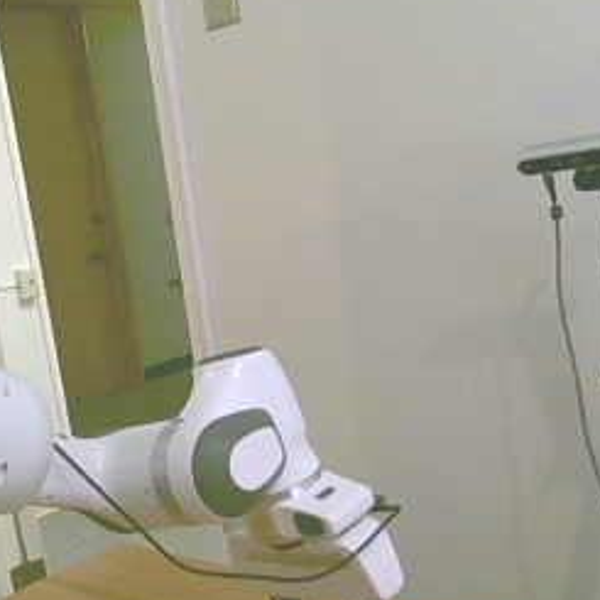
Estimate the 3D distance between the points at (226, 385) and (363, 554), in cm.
19.0
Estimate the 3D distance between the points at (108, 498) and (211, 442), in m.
0.12
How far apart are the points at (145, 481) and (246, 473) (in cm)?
8.7
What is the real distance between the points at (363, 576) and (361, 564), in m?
0.01
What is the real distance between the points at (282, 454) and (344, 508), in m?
0.07
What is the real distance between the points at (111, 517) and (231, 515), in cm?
12.0
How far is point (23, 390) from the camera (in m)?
0.64
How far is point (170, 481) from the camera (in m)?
0.80
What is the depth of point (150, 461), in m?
0.81
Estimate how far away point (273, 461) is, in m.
0.82
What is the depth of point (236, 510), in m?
0.80
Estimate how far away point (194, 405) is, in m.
0.82
